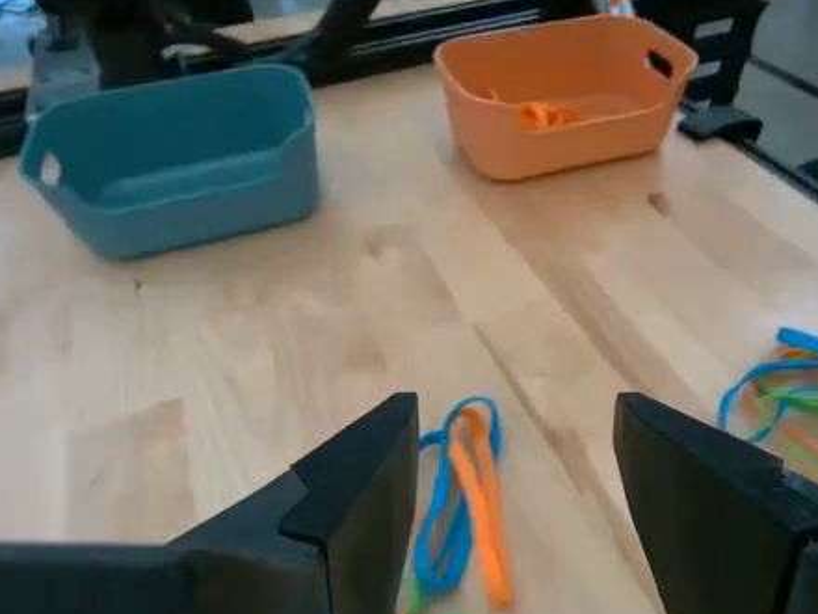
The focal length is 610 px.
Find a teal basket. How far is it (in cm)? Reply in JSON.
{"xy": [170, 162], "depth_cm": 39.1}
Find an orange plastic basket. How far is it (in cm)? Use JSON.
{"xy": [562, 101], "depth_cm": 44.5}
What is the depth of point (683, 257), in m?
0.331
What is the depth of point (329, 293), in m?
0.320
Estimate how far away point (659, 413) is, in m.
0.094
